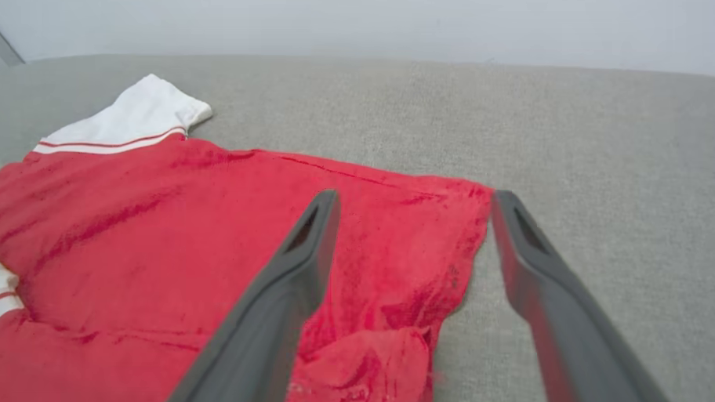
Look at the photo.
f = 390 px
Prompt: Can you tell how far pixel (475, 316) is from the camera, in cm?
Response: 22.5 centimetres.

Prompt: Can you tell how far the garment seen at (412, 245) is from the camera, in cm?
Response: 25.4 centimetres.

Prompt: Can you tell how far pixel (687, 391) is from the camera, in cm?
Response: 18.1 centimetres.

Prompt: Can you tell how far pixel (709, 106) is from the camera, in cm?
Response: 31.5 centimetres.

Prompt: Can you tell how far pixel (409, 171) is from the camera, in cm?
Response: 30.8 centimetres.

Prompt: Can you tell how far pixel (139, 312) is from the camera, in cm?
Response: 26.8 centimetres.

